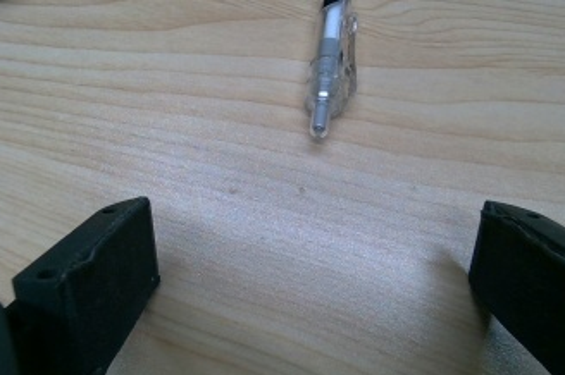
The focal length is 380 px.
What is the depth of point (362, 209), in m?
0.11
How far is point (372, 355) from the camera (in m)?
0.09
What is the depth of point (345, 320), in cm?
9.4
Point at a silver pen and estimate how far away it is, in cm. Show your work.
Location: (331, 81)
Edges: (310, 66), (354, 72)
Span in the image = √((354 − 310)² + (72 − 66)²) = 44 px
True span ≈ 1.5 cm
Depth = focal length × true span ÷ span in the image = 380 × 1.5 ÷ 44 = 13.0 cm
